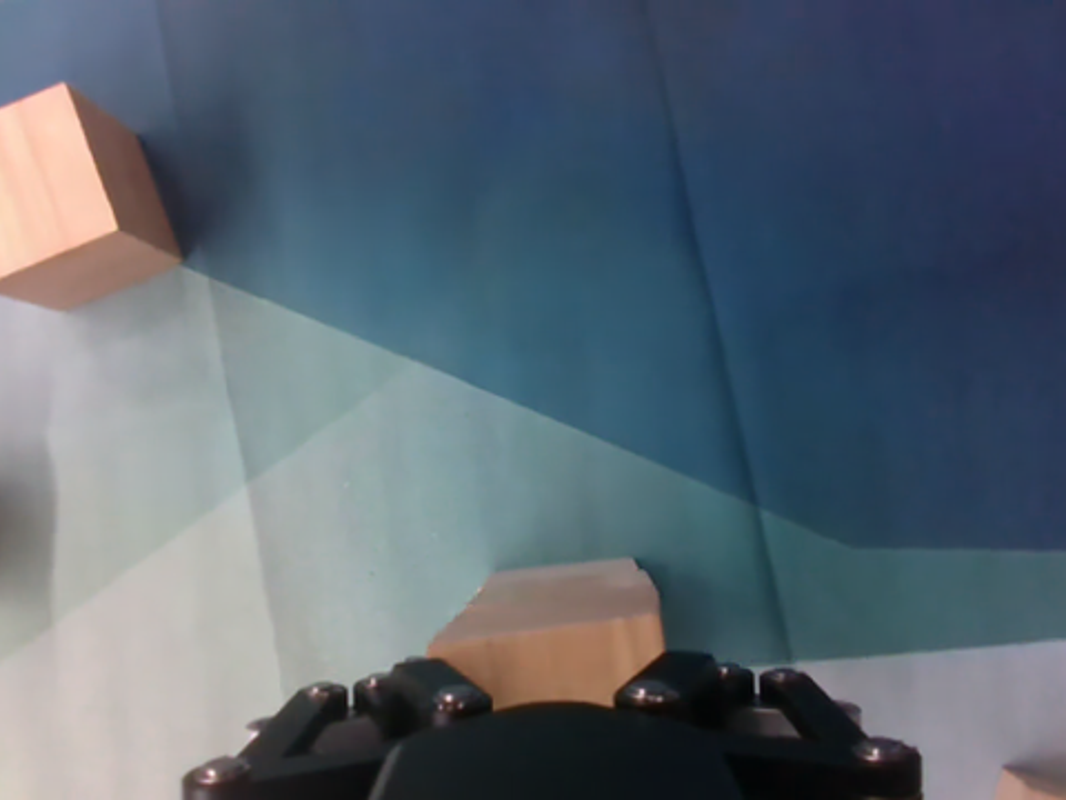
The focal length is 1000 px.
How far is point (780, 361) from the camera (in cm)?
42.0
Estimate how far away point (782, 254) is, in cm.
42.3
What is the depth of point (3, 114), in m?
0.374
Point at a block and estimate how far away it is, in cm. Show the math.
Location: (43, 178)
Edge pixels: (14, 103), (88, 301)
Size in the image = √((88 − 14)² + (301 − 103)²) = 211 px
True size ≈ 8.1 cm
Distance from the camera = focal length × true size ÷ size in the image = 1000 × 8.1 ÷ 211 = 38.4 cm
